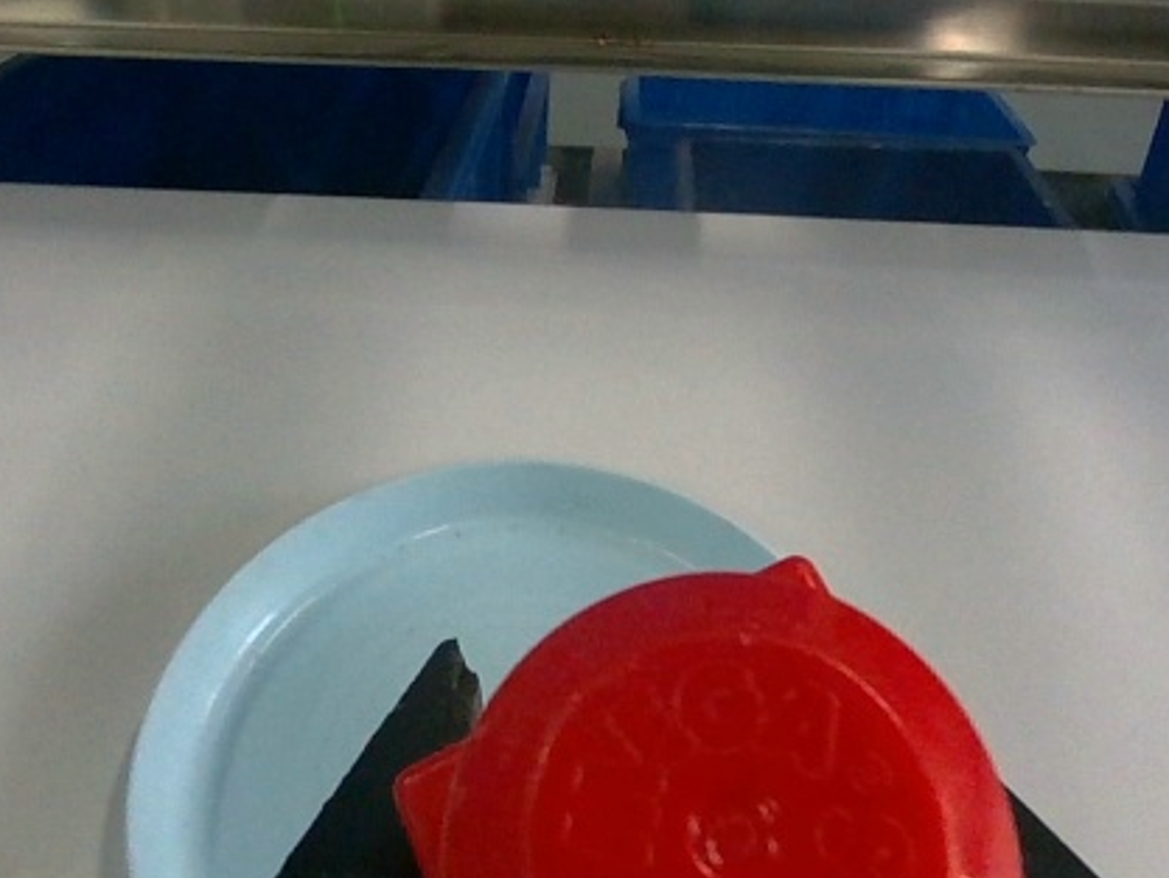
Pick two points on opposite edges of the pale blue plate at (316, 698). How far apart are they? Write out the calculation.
True size: about 16.6 cm
Opposite edges: (126, 835), (625, 477)
Size in the image = sqrt((625 - 126)^2 + (835 - 477)^2) = 614 px
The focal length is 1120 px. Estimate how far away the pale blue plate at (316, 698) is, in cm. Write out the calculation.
Depth = focal length * true size / size in the image = 1120 * 16.6 / 614 = 30.3 cm
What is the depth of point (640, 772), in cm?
6.4
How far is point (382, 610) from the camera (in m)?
0.315
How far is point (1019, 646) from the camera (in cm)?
32.2
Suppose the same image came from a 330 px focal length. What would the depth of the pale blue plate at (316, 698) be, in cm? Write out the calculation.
Depth = focal length * true size / size in the image = 330 * 16.6 / 614 = 8.9 cm
